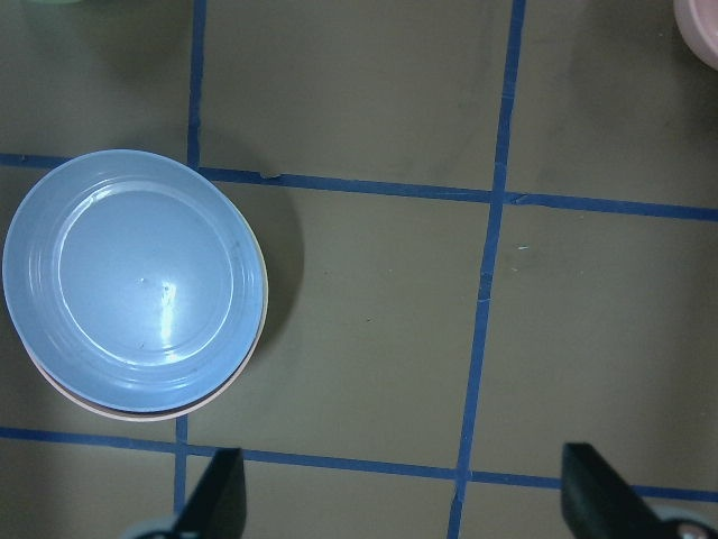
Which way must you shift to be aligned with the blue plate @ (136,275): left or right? Left, I think.
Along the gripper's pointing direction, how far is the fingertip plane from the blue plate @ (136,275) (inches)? 10.8 inches or so.
